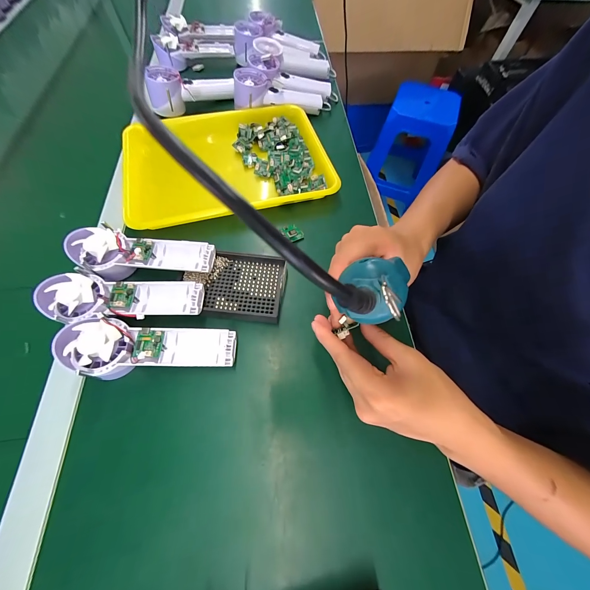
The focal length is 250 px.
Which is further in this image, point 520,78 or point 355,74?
point 355,74

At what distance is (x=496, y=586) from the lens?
0.760 metres

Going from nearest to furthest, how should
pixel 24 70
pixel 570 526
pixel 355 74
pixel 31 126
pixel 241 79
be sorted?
pixel 570 526, pixel 241 79, pixel 31 126, pixel 24 70, pixel 355 74

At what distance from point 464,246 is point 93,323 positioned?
44.9cm

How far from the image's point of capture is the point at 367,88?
1.247 metres

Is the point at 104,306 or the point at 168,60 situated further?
the point at 168,60

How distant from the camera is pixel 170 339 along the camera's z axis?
29.3cm

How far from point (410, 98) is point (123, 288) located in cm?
133.0

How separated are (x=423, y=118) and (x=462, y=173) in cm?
93.9

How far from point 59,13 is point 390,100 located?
1.388 meters

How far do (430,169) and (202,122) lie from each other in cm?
108.4

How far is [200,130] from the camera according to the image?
1.548 ft

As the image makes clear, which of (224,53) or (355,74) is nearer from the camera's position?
(224,53)

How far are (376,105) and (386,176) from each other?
365 mm

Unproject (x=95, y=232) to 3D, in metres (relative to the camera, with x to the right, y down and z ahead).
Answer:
(-0.255, -0.080, 0.320)

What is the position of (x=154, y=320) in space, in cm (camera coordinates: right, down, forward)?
(-16.3, 3.0, 29.1)

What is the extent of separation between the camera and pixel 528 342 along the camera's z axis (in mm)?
253

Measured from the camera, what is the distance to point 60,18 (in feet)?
2.645

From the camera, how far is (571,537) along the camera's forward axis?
220 millimetres

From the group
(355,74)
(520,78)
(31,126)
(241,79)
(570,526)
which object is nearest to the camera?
(570,526)

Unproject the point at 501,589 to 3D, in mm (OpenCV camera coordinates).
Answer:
(625, 889, 758)

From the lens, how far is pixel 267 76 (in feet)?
1.605

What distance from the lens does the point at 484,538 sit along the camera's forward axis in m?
0.820
